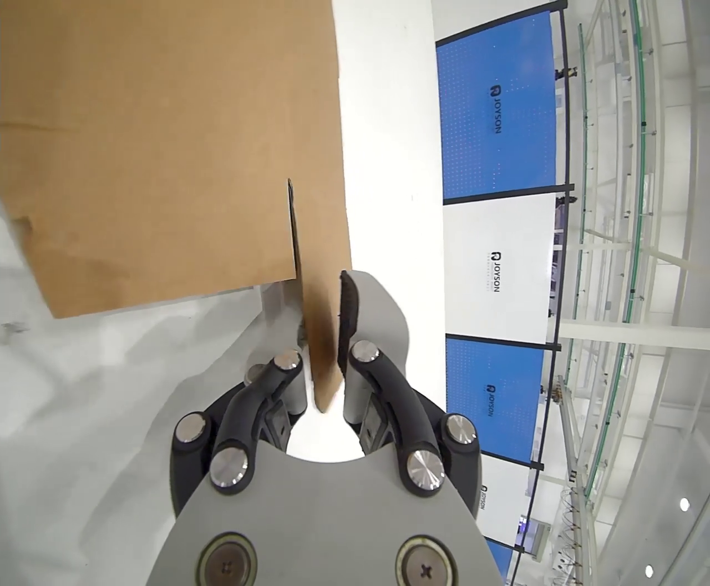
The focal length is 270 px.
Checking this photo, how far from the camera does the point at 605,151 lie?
3.015 meters

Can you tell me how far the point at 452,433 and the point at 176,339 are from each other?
9.5 cm

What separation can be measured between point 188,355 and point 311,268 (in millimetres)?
68

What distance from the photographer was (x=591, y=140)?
3.080m

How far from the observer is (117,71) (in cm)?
7.5

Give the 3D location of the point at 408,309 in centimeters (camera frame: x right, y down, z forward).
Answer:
(7.9, 2.5, 28.7)

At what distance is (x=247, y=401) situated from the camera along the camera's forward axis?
7.4 centimetres

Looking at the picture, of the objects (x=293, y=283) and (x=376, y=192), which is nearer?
(x=293, y=283)

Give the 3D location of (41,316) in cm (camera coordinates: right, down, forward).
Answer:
(-7.8, 0.8, 6.9)

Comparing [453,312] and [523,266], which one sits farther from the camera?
[453,312]

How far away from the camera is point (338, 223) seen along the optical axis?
0.167 meters

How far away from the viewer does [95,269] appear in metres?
0.074

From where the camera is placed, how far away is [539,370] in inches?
102.73

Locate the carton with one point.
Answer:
(167, 138)

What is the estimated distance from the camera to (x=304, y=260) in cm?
13.6

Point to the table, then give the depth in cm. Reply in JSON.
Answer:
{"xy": [383, 111], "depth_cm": 22.9}

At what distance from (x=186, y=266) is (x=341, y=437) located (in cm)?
15.9

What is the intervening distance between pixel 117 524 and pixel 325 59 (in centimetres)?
23.4

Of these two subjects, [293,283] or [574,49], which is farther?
[574,49]
